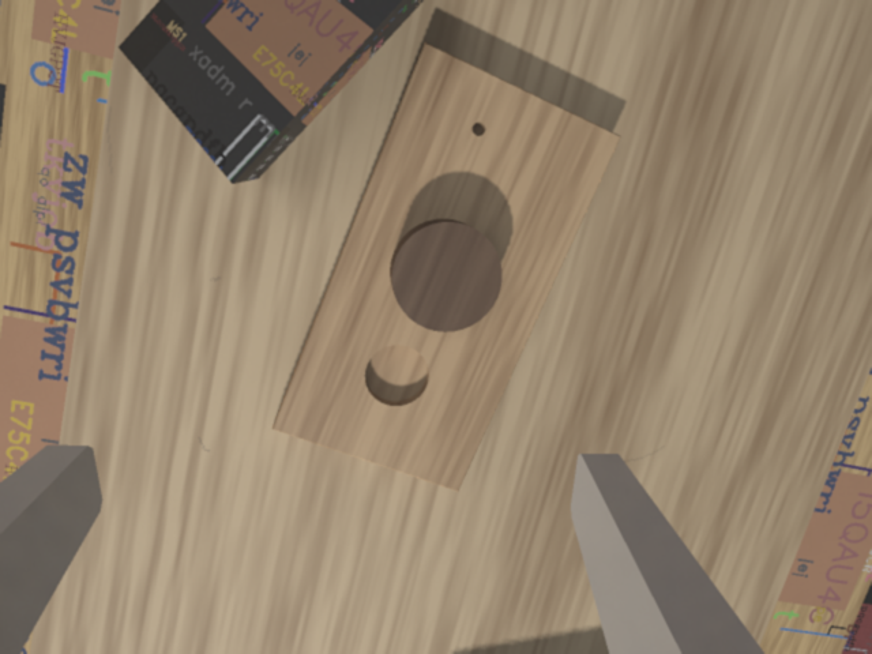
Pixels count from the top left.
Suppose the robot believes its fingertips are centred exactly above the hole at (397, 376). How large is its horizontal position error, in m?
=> 0.036 metres.
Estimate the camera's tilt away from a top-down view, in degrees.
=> 16°.
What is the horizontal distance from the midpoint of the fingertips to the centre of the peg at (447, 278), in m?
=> 0.036 metres.
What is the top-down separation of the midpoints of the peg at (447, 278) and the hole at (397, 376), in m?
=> 0.043 metres.
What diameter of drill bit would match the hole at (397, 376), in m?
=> 0.024 metres.
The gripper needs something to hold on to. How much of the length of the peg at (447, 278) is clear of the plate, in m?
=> 0.014 metres.
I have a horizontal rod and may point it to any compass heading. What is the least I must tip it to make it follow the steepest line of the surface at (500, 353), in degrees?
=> 0°.
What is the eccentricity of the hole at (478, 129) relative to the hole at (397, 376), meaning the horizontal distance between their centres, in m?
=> 0.095 metres.
